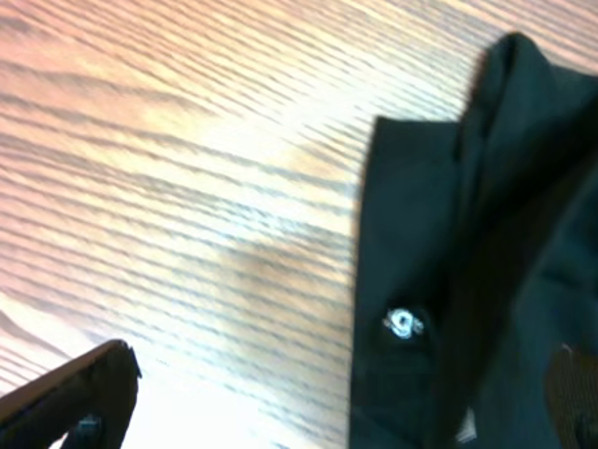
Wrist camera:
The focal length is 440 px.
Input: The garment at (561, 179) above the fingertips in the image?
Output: yes
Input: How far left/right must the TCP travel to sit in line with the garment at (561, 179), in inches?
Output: right by 4.0 inches
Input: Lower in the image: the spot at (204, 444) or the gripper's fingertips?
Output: the spot at (204, 444)
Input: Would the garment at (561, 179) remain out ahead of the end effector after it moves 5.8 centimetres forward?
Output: yes
